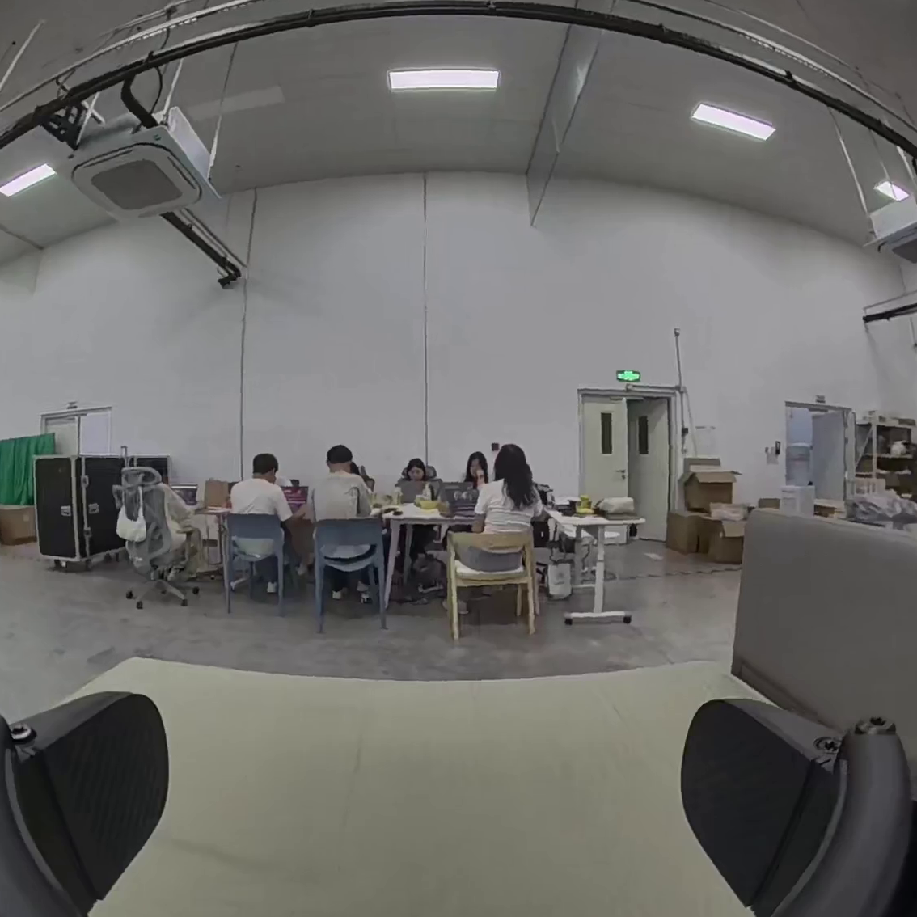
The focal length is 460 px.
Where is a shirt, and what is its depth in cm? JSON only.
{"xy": [502, 517], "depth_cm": 287.9}
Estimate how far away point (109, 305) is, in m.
6.018
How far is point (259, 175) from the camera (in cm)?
559.0
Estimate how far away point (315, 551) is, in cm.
307.9
